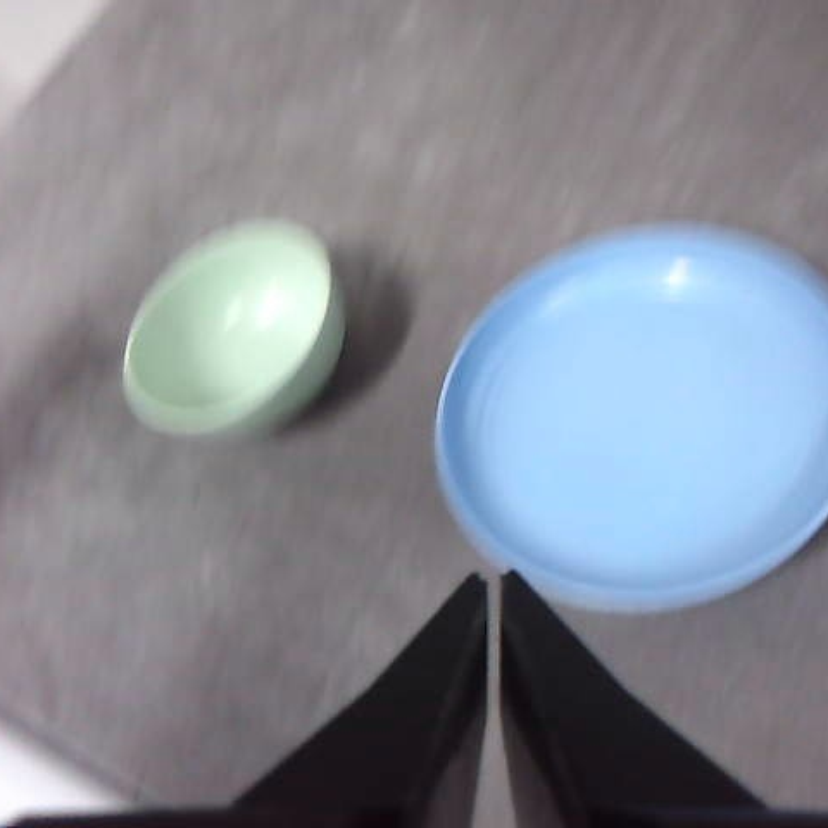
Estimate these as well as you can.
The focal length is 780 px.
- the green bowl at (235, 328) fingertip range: 426 millimetres
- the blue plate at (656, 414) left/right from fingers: Right by 82 millimetres
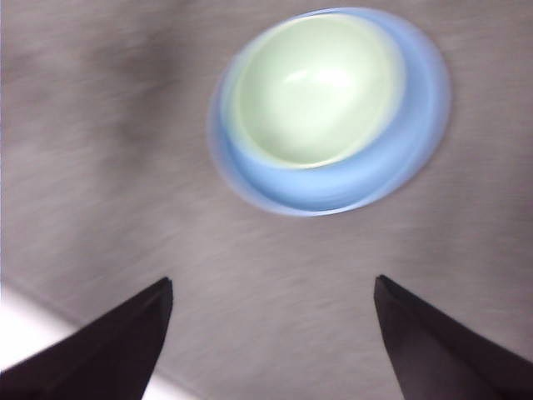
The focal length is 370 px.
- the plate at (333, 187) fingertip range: 227 millimetres
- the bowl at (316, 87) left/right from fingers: Right by 42 millimetres
